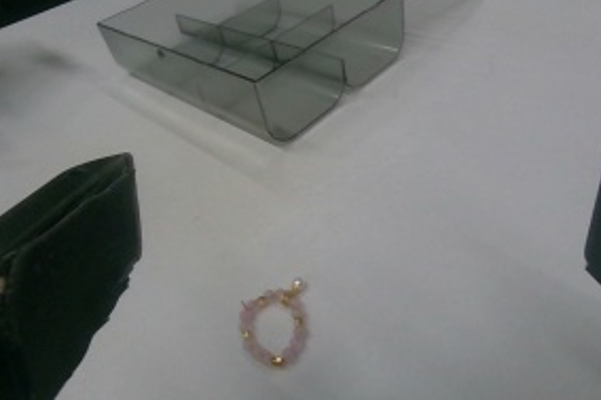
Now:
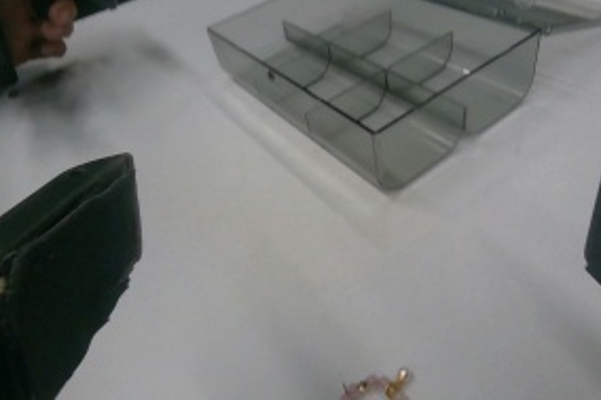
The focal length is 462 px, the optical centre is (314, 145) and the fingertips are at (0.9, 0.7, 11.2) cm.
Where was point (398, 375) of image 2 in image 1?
[292, 285]
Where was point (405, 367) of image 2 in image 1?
[299, 278]
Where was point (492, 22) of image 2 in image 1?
out of view
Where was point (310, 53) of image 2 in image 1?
[205, 42]
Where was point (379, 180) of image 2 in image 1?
[271, 133]
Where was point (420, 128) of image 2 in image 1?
[305, 85]
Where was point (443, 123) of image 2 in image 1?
[327, 80]
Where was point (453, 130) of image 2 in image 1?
[337, 84]
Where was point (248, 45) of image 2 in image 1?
[139, 34]
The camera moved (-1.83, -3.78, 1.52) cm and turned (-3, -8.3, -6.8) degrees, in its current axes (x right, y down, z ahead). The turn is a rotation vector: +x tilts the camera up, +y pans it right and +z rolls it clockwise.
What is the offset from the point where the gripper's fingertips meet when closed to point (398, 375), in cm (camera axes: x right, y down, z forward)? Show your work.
Same point in image 1: (292, 285)
Lens distortion: small
Corrected for the turn = (292, 285) rotated by (3, 8.3, 6.8) degrees = (344, 260)
Shift in y = 260 - 375 = -115 px
Pixels from centre = 260 - 145 = 115 px
Depth = (focal length * move down - pixels from centre * move ahead) / shift = (462 * (-3.78) - 115 * 1.52) / (-115) = (-1746.36 - 174.8) / (-115) = -1921.16 / (-115) = 16.7 cm
Right of the camera = (x - centre x) * depth / focal length = (398 - 314) * 16.7 / 462 = 3.0 cm
Down from the camera = (y - centre y) * depth / focal length = (375 - 145) * 16.7 / 462 = 8.3 cm
Offset = (right, down, depth) - fingertips = (3.0, 8.3, 16.7) - (0.9, 0.7, 11.2) = (2.1, 7.6, 5.5) cm
Between the fingers? no
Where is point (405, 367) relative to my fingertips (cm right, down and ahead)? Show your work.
Same point in image 1: (299, 278)
Lens distortion: small
Corrected for the turn = (299, 278) rotated by (3, 8.3, 6.8) degrees = (352, 254)
Shift in y = 254 - 367 = -113 px
Pixels from centre = 254 - 145 = 109 px
Depth = (focal length * move down - pixels from centre * move ahead) / shift = (462 * (-3.78) - 109 * 1.52) / (-113) = (-1746.36 - 165.68) / (-113) = -1912.04 / (-113) = 16.9 cm
Right of the camera = (x - centre x) * depth / focal length = (405 - 314) * 16.9 / 462 = 3.3 cm
Down from the camera = (y - centre y) * depth / focal length = (367 - 145) * 16.9 / 462 = 8.1 cm
Offset = (right, down, depth) - fingertips = (3.3, 8.1, 16.9) - (0.9, 0.7, 11.2) = (2.4, 7.4, 5.7) cm
Between the fingers? no
